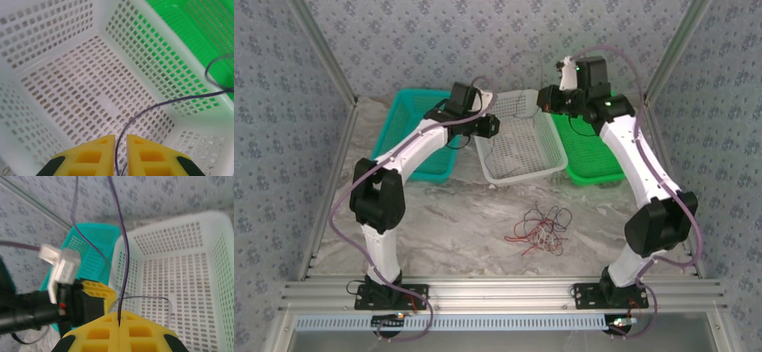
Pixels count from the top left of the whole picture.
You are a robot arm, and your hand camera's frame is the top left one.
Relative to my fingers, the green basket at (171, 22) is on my right.
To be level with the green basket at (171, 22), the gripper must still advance 37.1 cm.
